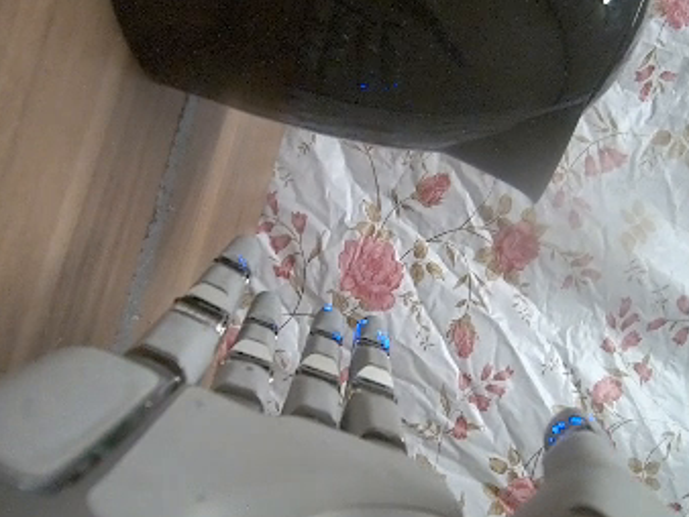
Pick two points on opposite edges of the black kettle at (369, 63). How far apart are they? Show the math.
True size ≈ 20.3 cm
Opposite edges: (141, 63), (618, 63)
Size in pixels = 618 - 141 = 477 px
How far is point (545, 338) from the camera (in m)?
0.543
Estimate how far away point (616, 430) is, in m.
0.537
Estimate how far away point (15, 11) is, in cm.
13.4
